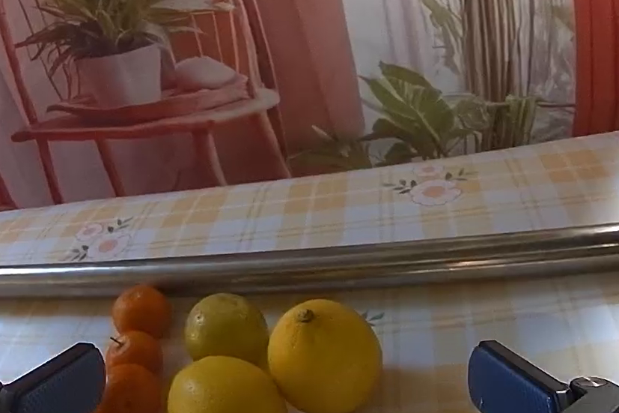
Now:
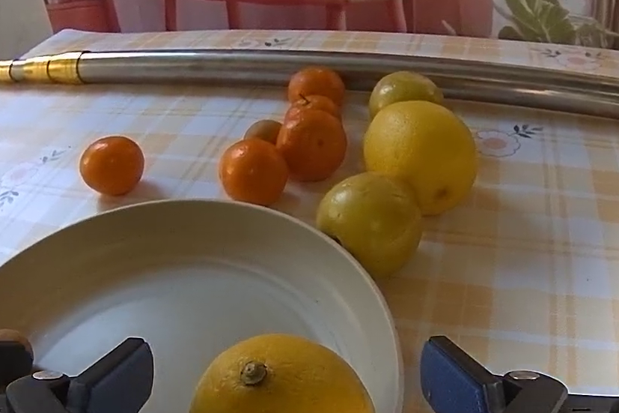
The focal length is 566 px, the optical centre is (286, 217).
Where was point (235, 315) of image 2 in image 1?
out of view
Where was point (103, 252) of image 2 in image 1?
out of view
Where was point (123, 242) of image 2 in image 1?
out of view
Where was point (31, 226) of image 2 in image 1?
out of view
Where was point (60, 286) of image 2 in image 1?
out of view
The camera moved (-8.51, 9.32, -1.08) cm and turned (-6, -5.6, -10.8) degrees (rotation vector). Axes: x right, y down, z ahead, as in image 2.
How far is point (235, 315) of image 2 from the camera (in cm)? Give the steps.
Same point in image 1: out of view, so can't triangulate
Estimated depth ≈ 23.8 cm
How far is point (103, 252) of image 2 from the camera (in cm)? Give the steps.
Same point in image 1: out of view, so can't triangulate
Estimated depth ≈ 26.7 cm
